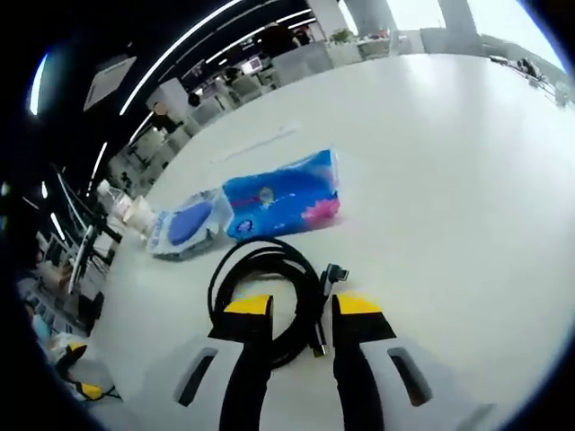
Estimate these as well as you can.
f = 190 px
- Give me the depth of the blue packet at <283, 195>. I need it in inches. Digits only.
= 8.2
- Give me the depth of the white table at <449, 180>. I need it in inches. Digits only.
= 5.6
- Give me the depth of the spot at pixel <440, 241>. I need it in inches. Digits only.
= 4.6
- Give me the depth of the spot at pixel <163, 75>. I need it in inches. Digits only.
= 121.2
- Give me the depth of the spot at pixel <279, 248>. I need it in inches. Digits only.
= 6.6
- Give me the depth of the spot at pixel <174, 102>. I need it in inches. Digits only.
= 135.5
